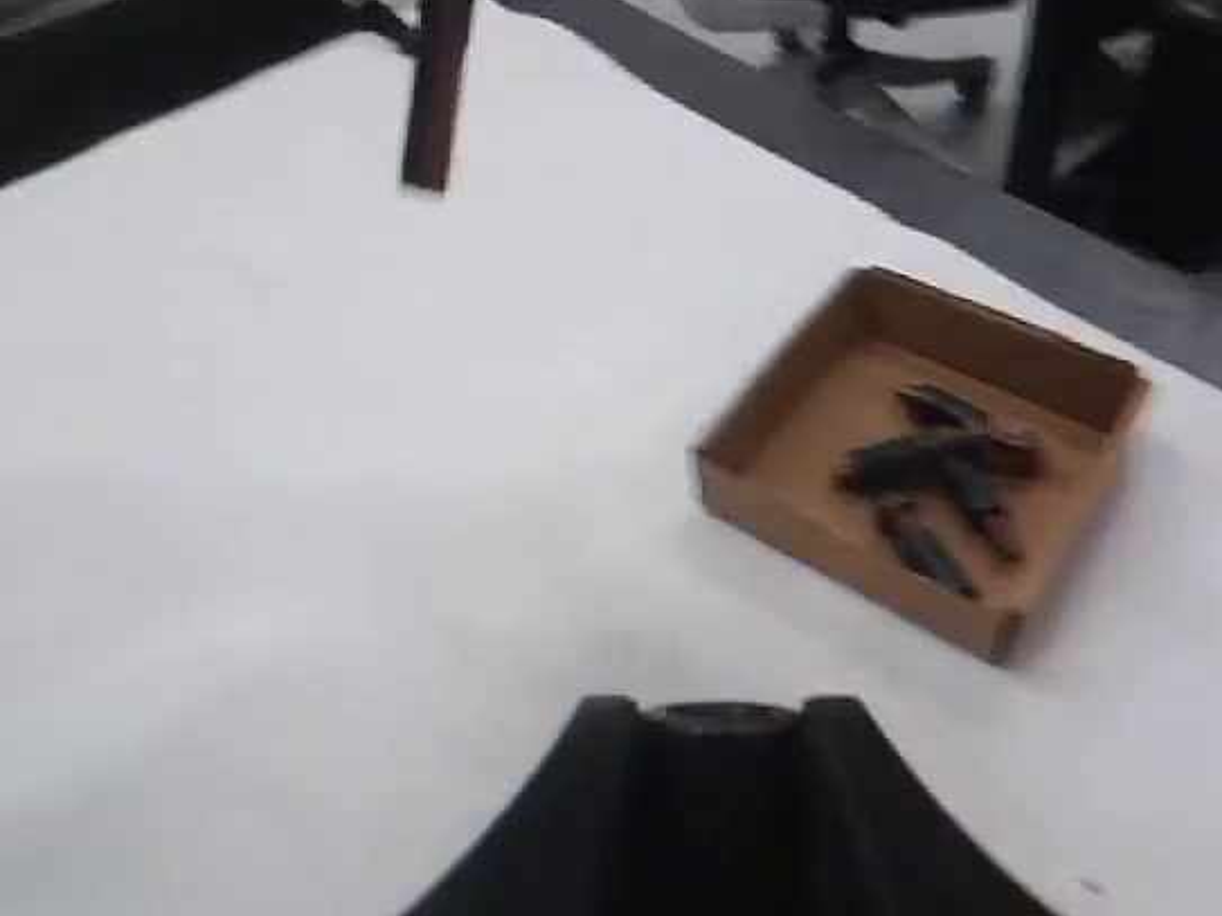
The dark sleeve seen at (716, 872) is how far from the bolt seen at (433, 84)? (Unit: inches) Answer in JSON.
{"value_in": 8.2}
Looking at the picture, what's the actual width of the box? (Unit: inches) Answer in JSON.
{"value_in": 6.4}
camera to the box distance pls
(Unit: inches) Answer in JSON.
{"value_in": 21.0}
